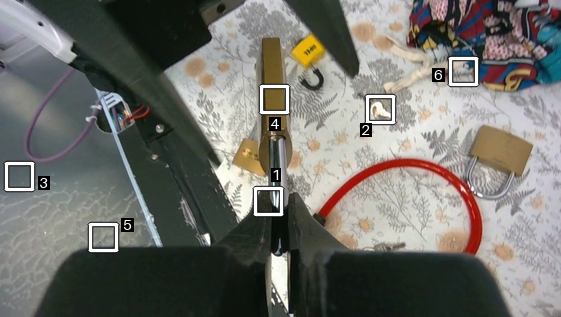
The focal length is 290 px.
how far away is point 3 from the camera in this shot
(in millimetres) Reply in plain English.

Looks like 507 millimetres.

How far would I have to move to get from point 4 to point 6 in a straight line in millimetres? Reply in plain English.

I get 405 millimetres.

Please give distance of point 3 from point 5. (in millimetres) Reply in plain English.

Straight line: 219 millimetres.

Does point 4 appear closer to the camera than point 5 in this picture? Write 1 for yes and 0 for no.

1

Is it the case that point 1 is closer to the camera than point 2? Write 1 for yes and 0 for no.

1

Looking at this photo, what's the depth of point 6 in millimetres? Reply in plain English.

Estimated at 416 millimetres.

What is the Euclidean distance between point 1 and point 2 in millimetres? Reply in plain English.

Looks like 366 millimetres.

